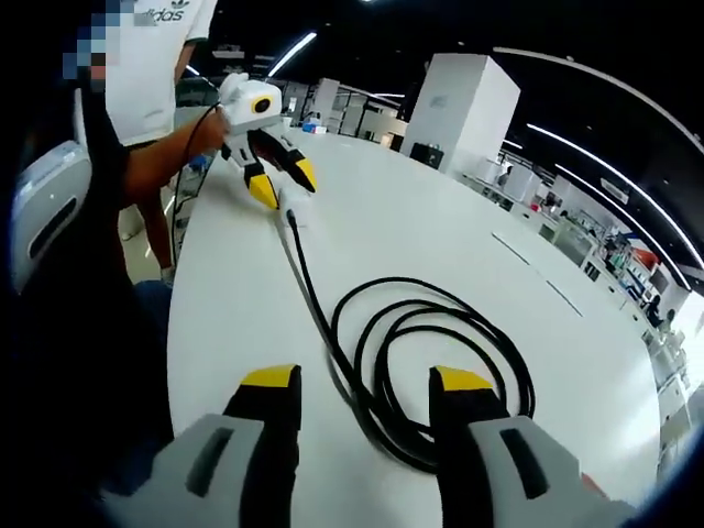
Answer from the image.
Measured from the camera, the adapter seen at (284, 200) is 25 cm away.
Of point (504, 385) and point (334, 234), the more distant from the viewpoint is point (334, 234).
From the lens, point (339, 389) is about 12 cm away.
Comparing point (327, 329) with point (370, 287), the object at greater depth is point (370, 287).
Point (505, 117) is more remote from the camera than point (477, 215) by 188 cm.
A string stretched from point (505, 117) to point (370, 287) would measure 390 cm.
